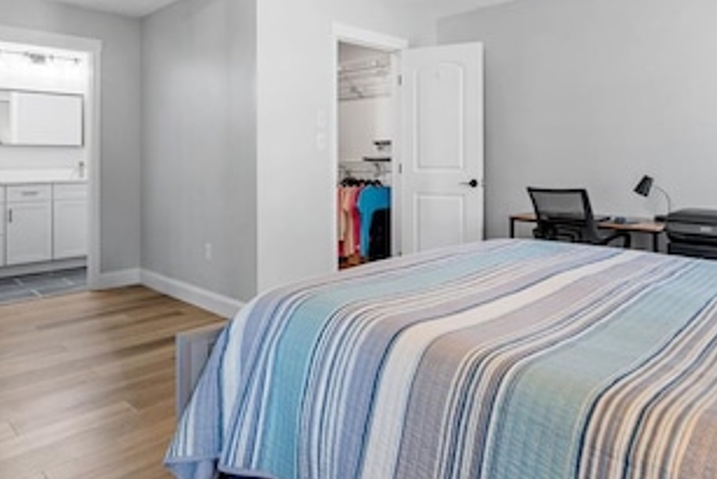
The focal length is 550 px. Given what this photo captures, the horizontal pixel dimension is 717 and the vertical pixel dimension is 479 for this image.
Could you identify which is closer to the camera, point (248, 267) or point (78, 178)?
point (248, 267)

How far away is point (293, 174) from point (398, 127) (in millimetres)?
1236

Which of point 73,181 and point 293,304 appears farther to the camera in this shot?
point 73,181

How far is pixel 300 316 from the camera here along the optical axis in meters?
1.46

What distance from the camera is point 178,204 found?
14.9ft

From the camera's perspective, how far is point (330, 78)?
397cm

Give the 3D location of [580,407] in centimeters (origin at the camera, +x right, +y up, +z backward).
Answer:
(37, -27, -92)

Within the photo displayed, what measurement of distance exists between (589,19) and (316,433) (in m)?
3.62

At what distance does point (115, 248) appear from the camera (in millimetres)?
5008

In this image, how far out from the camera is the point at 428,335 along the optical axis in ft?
3.98

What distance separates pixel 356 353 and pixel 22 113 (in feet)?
20.3

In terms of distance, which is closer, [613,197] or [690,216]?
[690,216]

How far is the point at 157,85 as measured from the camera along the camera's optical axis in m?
4.69

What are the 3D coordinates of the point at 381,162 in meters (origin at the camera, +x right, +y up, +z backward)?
(0.27, 0.86, -5.65)

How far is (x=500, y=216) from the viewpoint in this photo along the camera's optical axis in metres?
4.51

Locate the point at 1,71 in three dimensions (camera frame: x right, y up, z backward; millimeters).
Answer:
(-3746, 1844, -5888)

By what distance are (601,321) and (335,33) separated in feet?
10.7

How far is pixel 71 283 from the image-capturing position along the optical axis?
16.9ft

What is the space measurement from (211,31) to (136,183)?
5.66 feet

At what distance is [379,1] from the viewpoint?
4232 millimetres

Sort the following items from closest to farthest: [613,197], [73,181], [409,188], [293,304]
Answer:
[293,304] < [613,197] < [409,188] < [73,181]

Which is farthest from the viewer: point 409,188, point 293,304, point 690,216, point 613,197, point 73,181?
point 73,181

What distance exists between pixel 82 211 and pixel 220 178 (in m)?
2.64
